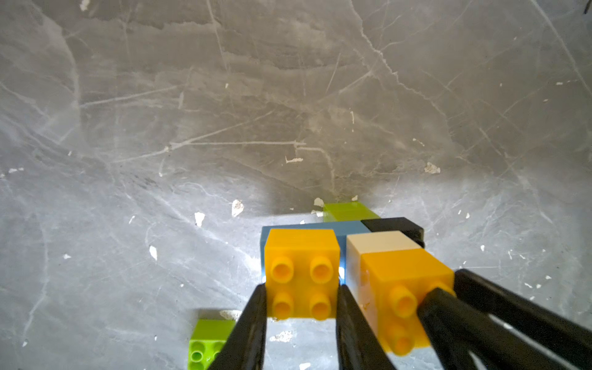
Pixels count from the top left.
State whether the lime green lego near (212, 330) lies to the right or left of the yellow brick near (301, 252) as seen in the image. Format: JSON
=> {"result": "left"}
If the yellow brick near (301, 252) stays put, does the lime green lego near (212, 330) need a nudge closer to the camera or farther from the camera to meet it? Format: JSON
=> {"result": "closer"}
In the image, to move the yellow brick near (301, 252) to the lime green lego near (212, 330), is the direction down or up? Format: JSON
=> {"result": "down"}
